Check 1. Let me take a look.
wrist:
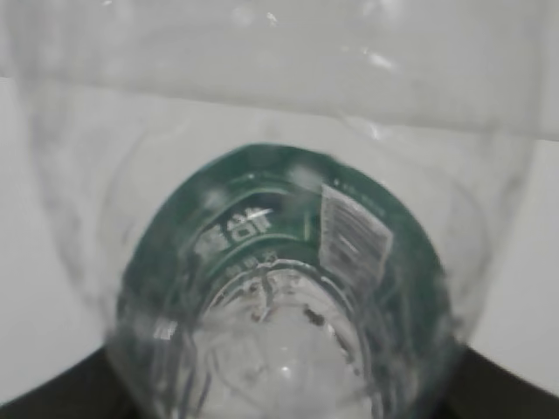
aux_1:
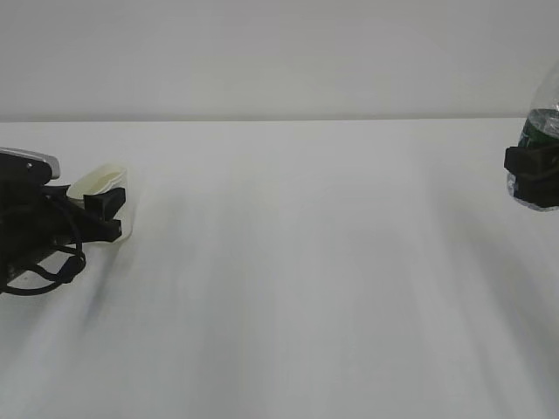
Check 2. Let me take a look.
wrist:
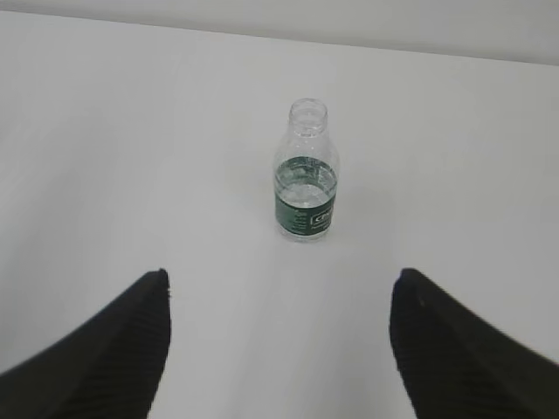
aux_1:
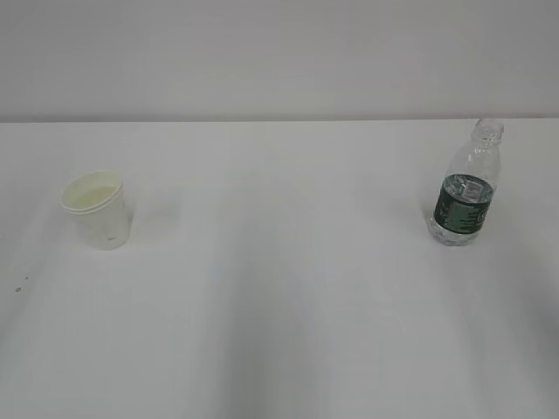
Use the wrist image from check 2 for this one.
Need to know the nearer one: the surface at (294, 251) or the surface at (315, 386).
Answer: the surface at (315, 386)
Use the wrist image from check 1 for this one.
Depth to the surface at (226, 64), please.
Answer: 49.8 cm
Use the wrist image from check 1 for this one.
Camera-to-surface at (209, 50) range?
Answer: 48.9 cm
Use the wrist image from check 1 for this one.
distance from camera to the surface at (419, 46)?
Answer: 44.5 cm
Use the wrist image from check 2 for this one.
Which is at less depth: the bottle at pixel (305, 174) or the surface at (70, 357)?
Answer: the surface at (70, 357)
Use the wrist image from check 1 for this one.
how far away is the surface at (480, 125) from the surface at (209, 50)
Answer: 32.1 cm
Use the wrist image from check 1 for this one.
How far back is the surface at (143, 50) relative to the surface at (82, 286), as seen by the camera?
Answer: 17.0 cm
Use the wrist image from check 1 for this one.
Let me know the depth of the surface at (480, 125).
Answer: 49.6 cm
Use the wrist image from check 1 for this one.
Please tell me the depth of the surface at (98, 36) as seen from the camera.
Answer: 50.1 cm
